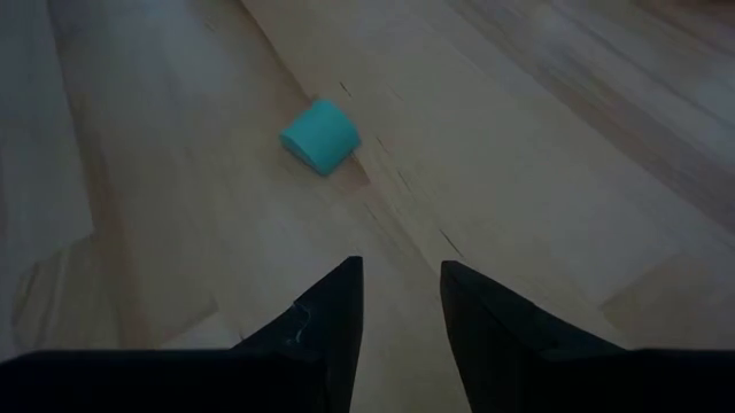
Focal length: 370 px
Which is closer: the spot at pixel column 124, row 39, the spot at pixel column 190, row 121?
1: the spot at pixel column 124, row 39
2: the spot at pixel column 190, row 121
2
I'm wondering how far the spot at pixel column 190, row 121 is from the spot at pixel column 709, row 299.
1: 41 mm
2: 277 mm
3: 147 mm
4: 78 mm
2
Say how far the spot at pixel column 124, row 39 is from the spot at pixel column 401, row 395.
1: 202 mm
2: 315 mm
2
For this image, is the spot at pixel column 709, row 299 less than 60 mm away from the camera?
1: Yes
2: No
2
Is the spot at pixel column 401, row 395 set back farther from the camera than the spot at pixel column 473, row 56?
1: Yes
2: No
2
How far is the spot at pixel column 519, row 158 from where the picture was taken?
1: 188 mm
2: 89 mm
1
